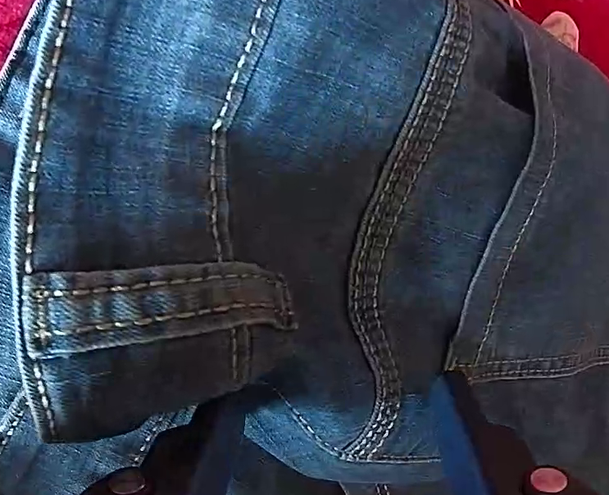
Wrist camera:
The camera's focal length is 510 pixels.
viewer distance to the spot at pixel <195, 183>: 9.8 cm
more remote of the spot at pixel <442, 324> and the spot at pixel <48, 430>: the spot at pixel <442, 324>
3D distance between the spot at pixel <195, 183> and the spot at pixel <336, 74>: 3.8 cm
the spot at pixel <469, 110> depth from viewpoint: 12.1 cm
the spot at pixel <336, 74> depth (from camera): 10.5 cm
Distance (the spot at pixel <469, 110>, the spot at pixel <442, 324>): 5.9 cm
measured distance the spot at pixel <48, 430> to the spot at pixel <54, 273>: 2.9 cm
